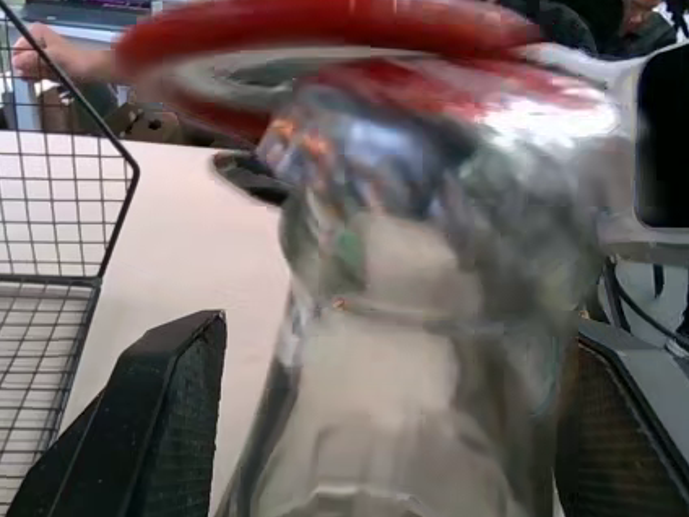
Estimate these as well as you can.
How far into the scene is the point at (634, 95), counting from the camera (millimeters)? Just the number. 158
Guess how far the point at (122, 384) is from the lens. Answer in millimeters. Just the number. 72
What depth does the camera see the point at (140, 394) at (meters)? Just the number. 0.070
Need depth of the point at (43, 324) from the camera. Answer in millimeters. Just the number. 319
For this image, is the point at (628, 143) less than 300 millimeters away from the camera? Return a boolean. True
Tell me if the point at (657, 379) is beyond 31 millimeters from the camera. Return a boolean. True
